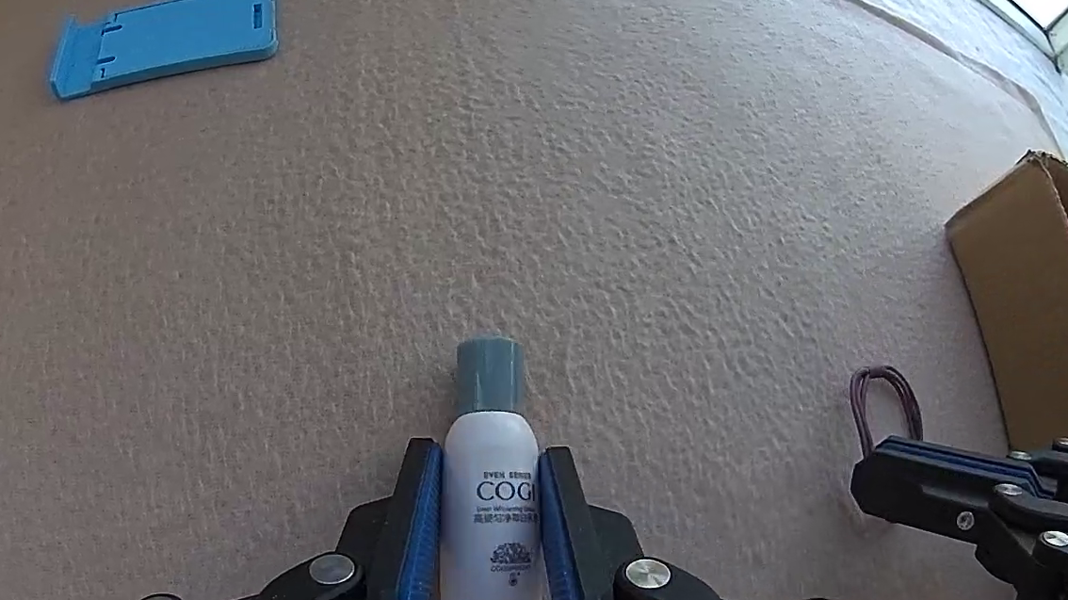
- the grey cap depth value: 12 centimetres
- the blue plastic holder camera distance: 16 centimetres
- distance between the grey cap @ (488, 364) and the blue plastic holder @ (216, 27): 14 centimetres
